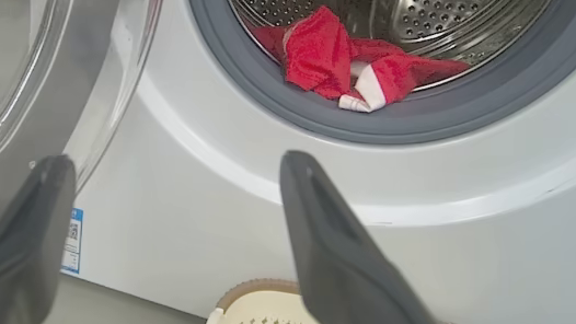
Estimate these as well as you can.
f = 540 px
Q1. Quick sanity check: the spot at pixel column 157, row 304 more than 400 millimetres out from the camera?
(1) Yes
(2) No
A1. (1) Yes

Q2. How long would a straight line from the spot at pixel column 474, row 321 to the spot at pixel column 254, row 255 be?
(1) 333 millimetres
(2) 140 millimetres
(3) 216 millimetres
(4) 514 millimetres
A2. (3) 216 millimetres

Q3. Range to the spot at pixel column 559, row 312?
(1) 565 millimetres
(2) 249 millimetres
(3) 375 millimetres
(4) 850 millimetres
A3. (1) 565 millimetres

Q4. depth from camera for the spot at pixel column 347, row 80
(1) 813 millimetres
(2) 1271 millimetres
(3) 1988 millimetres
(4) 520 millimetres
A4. (4) 520 millimetres

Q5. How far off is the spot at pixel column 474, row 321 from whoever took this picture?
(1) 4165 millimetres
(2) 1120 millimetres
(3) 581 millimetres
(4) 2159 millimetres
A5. (3) 581 millimetres

